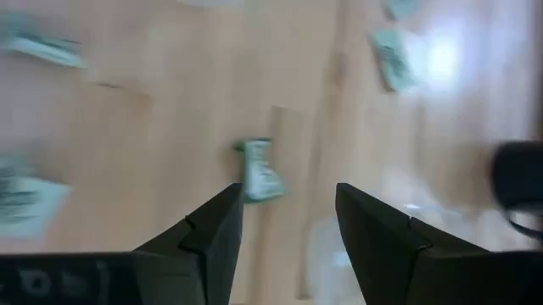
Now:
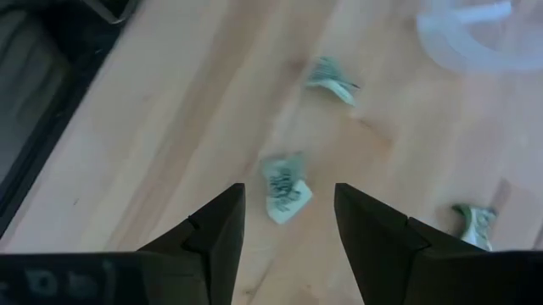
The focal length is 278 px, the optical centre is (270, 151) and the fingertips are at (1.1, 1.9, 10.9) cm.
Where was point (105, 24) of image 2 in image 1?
out of view
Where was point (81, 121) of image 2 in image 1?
out of view
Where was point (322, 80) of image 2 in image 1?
[12, 41]
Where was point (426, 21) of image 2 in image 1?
out of view
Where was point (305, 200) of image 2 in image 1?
[53, 198]
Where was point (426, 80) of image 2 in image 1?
[166, 19]
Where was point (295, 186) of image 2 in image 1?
[14, 187]
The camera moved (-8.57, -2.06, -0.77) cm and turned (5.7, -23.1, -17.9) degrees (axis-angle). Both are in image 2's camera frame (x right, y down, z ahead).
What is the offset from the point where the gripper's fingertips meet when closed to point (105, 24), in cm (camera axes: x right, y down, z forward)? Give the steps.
In image 1: out of view, so can't triangulate
Depth ≈ 21.5 cm
Right of the camera ≈ -12.9 cm
Down from the camera ≈ -10.0 cm
Offset = (right, down, depth) - fingertips = (-12.9, -10.0, 21.5) - (1.1, 1.9, 10.9) = (-14.0, -11.9, 10.6) cm
Between the fingers? no
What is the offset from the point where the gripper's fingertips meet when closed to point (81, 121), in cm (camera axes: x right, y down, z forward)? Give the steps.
In image 1: out of view, so can't triangulate
Depth ≈ 21.1 cm
Right of the camera ≈ -14.5 cm
Down from the camera ≈ -2.3 cm
Offset = (right, down, depth) - fingertips = (-14.5, -2.3, 21.1) - (1.1, 1.9, 10.9) = (-15.6, -4.2, 10.2) cm
Between the fingers? no
